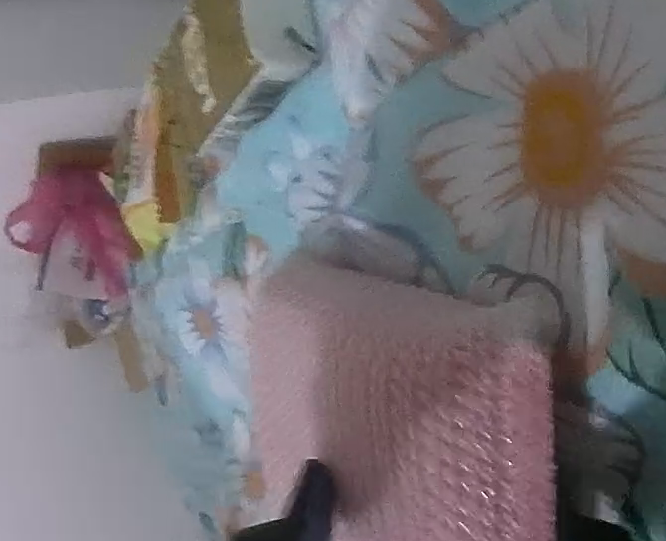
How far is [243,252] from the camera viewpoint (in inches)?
8.14

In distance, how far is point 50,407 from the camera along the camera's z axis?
141.0 cm

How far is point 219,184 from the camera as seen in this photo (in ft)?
0.692

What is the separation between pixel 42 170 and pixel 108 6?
1.099 feet

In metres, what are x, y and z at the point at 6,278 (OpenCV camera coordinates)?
(-0.822, 0.001, 1.387)

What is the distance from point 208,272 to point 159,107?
0.235ft

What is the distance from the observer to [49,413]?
1406mm

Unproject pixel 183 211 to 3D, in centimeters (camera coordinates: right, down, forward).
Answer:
(-6.0, -2.4, 24.1)

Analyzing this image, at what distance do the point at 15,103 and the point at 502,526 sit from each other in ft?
3.504

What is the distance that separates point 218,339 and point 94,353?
4.526ft

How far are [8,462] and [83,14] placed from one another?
40.83 inches

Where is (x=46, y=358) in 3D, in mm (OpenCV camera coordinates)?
(-731, 202, 1424)

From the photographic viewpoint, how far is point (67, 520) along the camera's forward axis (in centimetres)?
136.5

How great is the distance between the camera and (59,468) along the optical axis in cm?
139.0

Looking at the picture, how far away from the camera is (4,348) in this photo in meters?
1.374

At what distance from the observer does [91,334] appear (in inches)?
53.85

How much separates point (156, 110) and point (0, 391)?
1.390 meters

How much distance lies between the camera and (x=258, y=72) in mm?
167
